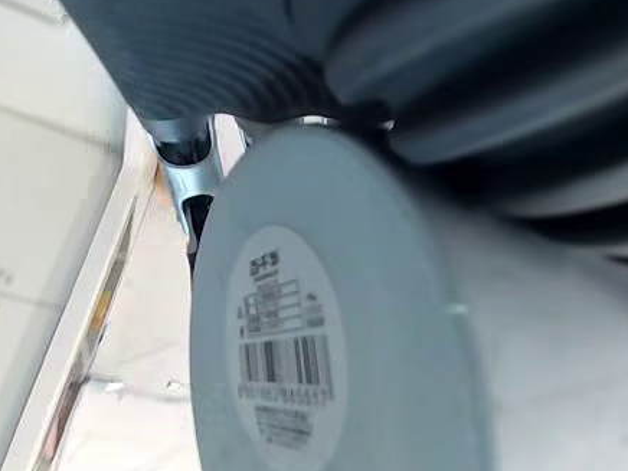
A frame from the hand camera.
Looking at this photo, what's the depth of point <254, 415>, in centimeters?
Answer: I'd say 8.7cm.
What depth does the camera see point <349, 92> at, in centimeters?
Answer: About 6.3cm.
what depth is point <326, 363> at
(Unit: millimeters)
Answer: Depth: 71mm.
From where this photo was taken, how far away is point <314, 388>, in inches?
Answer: Looks like 2.9in.
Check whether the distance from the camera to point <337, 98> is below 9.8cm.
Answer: yep
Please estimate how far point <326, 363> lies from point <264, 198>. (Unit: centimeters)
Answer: Best guess: 3.2cm.
